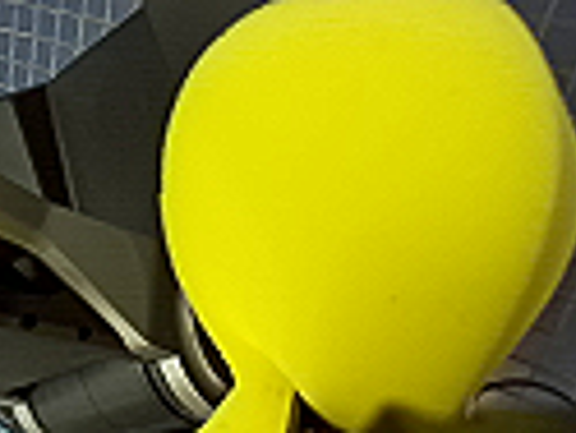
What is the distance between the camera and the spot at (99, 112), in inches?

16.3

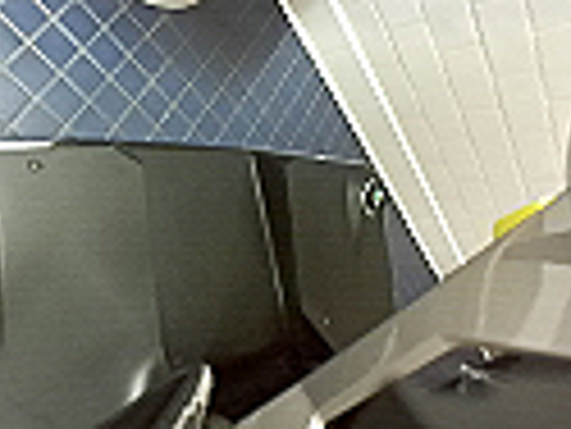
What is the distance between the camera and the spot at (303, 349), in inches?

20.4

